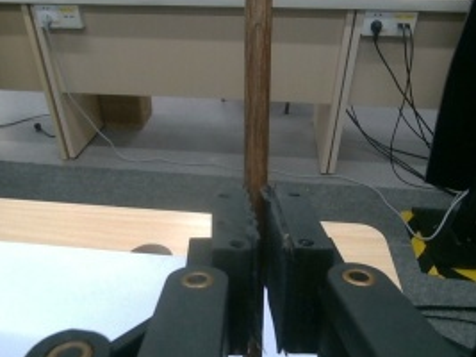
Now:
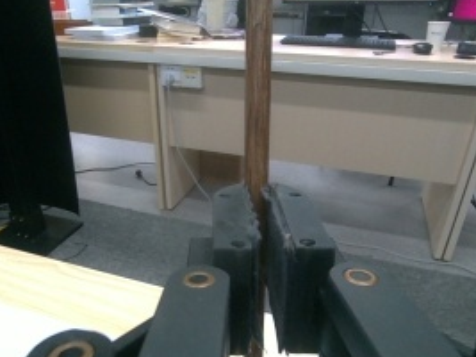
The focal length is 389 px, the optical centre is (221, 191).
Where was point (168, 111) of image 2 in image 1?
[52, 55]
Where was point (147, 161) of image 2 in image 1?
[43, 113]
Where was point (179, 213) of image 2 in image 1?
[83, 161]
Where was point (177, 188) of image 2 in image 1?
[78, 136]
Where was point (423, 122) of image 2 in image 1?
[297, 47]
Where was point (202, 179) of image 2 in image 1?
[105, 126]
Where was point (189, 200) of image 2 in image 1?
[93, 148]
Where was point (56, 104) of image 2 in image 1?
out of view
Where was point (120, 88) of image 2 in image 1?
out of view
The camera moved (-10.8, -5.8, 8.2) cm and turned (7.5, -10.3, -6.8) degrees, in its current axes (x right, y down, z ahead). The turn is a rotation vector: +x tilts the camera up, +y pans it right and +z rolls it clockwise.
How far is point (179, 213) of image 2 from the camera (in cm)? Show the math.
Match in image 1: (83, 161)
Lens distortion: small
Corrected for the turn = (83, 161) rotated by (-7.5, 10.3, 6.8) degrees = (159, 201)
Parallax in x = 159 − 179 = -20 px
Pixels from centre = 159 − 221 = -62 px
Depth = (focal length × move right − pixels from centre × move ahead) / parallax = (389 × (-10.8) − (-62) × 8.2) / (-20) = (-4201.2 − (-508.4)) / (-20) = -3692.8 / (-20) = 184.6 cm
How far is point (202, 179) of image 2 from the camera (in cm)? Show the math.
Match in image 1: (105, 126)
Lens distortion: small
Corrected for the turn = (105, 126) rotated by (-7.5, 10.3, 6.8) degrees = (184, 170)
Parallax in x = 184 − 202 = -18 px
Pixels from centre = 184 − 221 = -37 px
Depth = (focal length × move right − pixels from centre × move ahead) / parallax = (389 × (-10.8) − (-37) × 8.2) / (-18) = (-4201.2 − (-303.4)) / (-18) = -3897.8 / (-18) = 216.5 cm
